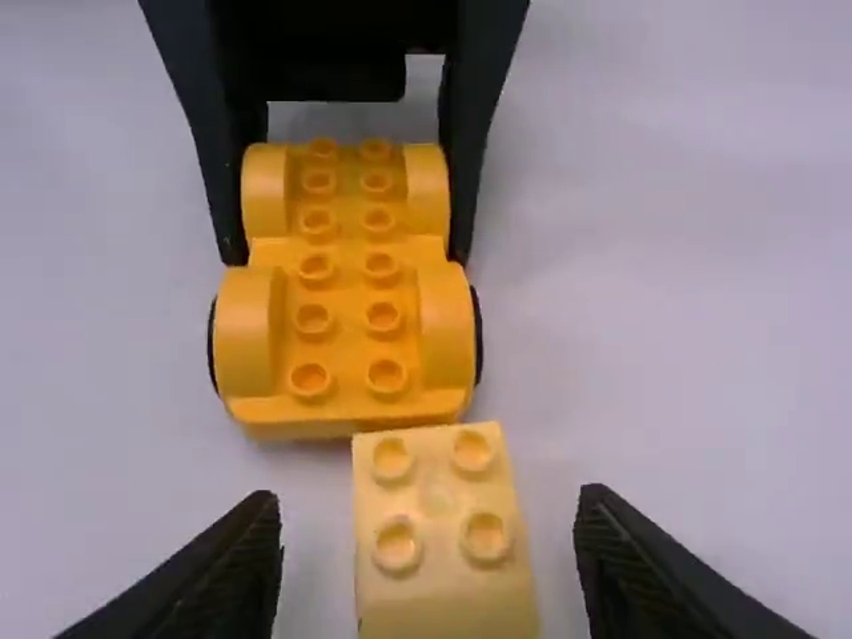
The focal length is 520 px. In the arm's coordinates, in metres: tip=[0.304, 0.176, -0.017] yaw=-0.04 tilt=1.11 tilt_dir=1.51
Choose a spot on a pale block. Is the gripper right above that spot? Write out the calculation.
Pale block: pixel (441, 534)
Spot straight below the gripper: (431, 519)
Gap right in the picture ≈ 0.002 m
Gap up in the picture ≈ -0.003 m
Picture right, in the arm's axes = (cos(yaw), sin(yaw)) = (cos(-0.04), sin(-0.04)) = (0.999, -0.040)
Picture up, in the arm's axes = (-sin(yaw), cos(yaw)) = (0.040, 0.999)
Move = gap right × picture right + gap up × picture up = 0.002 × (0.999, -0.040) + (-0.003) × (0.040, 0.999) = (0.002, -0.003) m
New position = tip + move = (0.304, 0.176) + (0.002, -0.003) = (0.306, 0.173) m
Length of the move = √(0.002² + (-0.003)²) = 0.004 m
Lined up (within 0.02 m)? 0.004 < 0.02, so yes
